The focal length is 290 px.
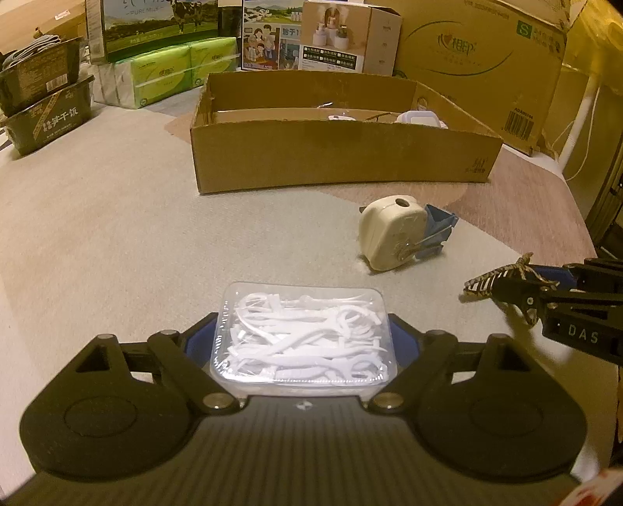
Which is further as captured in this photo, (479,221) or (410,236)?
(479,221)

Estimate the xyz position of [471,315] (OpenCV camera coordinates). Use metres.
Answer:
(0.119, 0.049, 0.178)

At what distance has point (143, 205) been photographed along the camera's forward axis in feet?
0.76

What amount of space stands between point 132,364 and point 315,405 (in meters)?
0.06

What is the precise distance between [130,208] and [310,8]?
0.43 m

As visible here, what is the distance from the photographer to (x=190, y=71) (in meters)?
0.46

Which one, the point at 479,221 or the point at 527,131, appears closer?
the point at 479,221

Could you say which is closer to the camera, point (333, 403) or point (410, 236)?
point (333, 403)

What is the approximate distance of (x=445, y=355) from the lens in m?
0.08

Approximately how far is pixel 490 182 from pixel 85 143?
577mm

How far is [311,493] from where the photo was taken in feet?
0.12

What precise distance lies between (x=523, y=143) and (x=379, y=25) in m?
0.35

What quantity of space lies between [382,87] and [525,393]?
46.6 cm

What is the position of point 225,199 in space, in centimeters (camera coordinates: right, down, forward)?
(-6.8, -4.1, 24.2)

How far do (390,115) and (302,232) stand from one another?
326 millimetres

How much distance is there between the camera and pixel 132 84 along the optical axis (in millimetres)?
376

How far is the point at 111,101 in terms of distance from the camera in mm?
434

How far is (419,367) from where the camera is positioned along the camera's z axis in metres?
0.07

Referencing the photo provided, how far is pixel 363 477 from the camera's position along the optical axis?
3.8 cm

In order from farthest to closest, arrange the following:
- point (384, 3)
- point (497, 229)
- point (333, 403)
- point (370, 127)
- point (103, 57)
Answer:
1. point (384, 3)
2. point (103, 57)
3. point (497, 229)
4. point (370, 127)
5. point (333, 403)

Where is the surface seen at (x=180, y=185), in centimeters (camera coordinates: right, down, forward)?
(-11.7, -5.9, 25.5)

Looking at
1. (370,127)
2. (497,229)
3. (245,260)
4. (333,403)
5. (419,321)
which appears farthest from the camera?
(497,229)

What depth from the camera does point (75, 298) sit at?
0.512 feet
